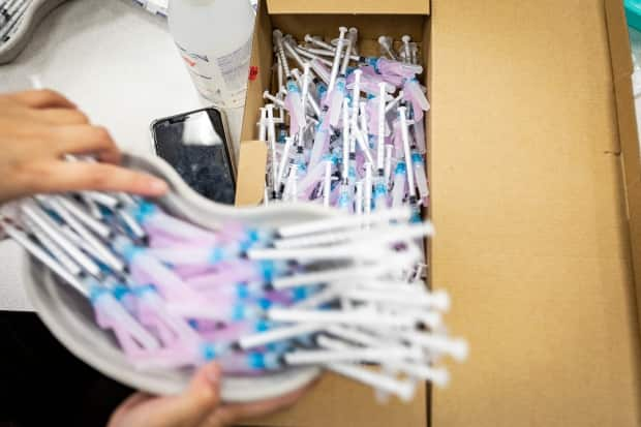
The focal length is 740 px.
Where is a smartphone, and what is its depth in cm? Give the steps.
Location: (199, 151)
Edge pixels: (172, 116), (233, 203)
Span in pixels = sqrt((233 - 172)^2 + (203 - 116)^2) = 106 px
Physical span ≈ 12.8 cm
Distance from the camera = focal length * physical span / span in pixels = 740 * 12.8 / 106 = 89.4 cm
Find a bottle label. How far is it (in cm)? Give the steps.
Location: (220, 74)
Edge pixels: (181, 55), (246, 84)
Span in pixels = sqrt((246 - 181)^2 + (84 - 55)^2) = 71 px
Physical span ≈ 8.2 cm
Distance from the camera = focal length * physical span / span in pixels = 740 * 8.2 / 71 = 85.5 cm
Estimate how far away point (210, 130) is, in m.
0.895
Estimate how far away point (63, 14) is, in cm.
97.4
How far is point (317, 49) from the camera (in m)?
0.952
